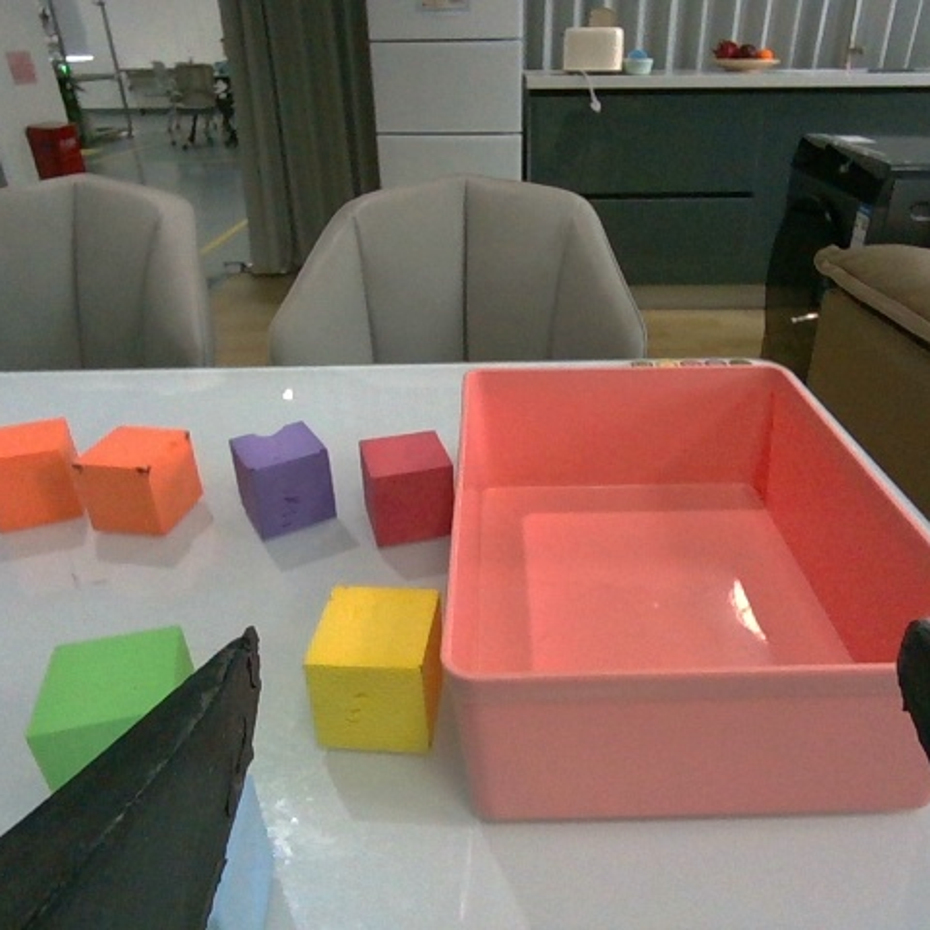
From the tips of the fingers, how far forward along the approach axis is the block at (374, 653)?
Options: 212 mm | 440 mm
212 mm
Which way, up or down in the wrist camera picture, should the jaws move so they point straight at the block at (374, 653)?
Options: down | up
down
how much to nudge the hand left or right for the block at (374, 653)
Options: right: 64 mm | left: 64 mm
left: 64 mm
